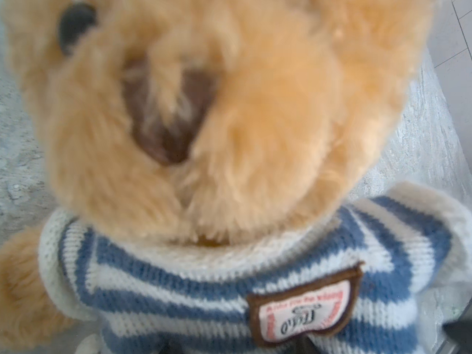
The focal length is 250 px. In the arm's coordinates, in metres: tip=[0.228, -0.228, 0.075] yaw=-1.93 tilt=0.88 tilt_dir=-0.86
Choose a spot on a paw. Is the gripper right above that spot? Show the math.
Paw: at (16, 311)
Going straight down, the gripper lands at: (235, 351)
Error right in the image ≈ -0.078 m
Error up in the image ≈ 0.014 m
Image right, in the arm's axes = (cos(yaw), sin(yaw)) = (cos(-1.93), sin(-1.93)) = (-0.352, -0.936)
Image up, in the arm's axes = (-sin(yaw), cos(yaw)) = (0.936, -0.352)
Move = error right * image right + error up * image up = -0.078 * (-0.352, -0.936) + 0.014 * (0.936, -0.352) = (0.041, 0.068) m
Goal = tip + move = (0.228, -0.228) + (0.041, 0.068) = (0.269, -0.160) m
Distance to move = sqrt(0.041^2 + 0.068^2) = 0.079 m
Lined up (within 0.02 m)? 0.079 >= 0.02, so no
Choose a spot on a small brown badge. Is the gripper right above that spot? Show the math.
Small brown badge: at (312, 308)
Going straight down, the gripper lands at: (235, 351)
Error right in the image ≈ 0.006 m
Error up in the image ≈ 0.016 m
Image right, in the arm's axes = (cos(yaw), sin(yaw)) = (cos(-1.93), sin(-1.93)) = (-0.352, -0.936)
Image up, in the arm's axes = (-sin(yaw), cos(yaw)) = (0.936, -0.352)
Move = error right * image right + error up * image up = 0.006 * (-0.352, -0.936) + 0.016 * (0.936, -0.352) = (0.013, -0.011) m
Goal = tip + move = (0.228, -0.228) + (0.013, -0.011) = (0.241, -0.239) m
Distance to move = sqrt(0.013^2 + (-0.011)^2) = 0.017 m
Lined up (within 0.02 m)? 0.017 < 0.02, so yes
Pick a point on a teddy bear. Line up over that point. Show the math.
Teddy bear: at (214, 94)
Going straight down, the gripper lands at: (235, 351)
Error right in the image ≈ -0.033 m
Error up in the image ≈ 0.060 m
Image right, in the arm's axes = (cos(yaw), sin(yaw)) = (cos(-1.93), sin(-1.93)) = (-0.352, -0.936)
Image up, in the arm's axes = (-sin(yaw), cos(yaw)) = (0.936, -0.352)
Move = error right * image right + error up * image up = -0.033 * (-0.352, -0.936) + 0.060 * (0.936, -0.352) = (0.068, 0.010) m
Goal = tip + move = (0.228, -0.228) + (0.068, 0.010) = (0.296, -0.218) m
Distance to move = sqrt(0.068^2 + 0.010^2) = 0.069 m
Lined up before moving (within 0.02 m)? 0.069 >= 0.02, so no
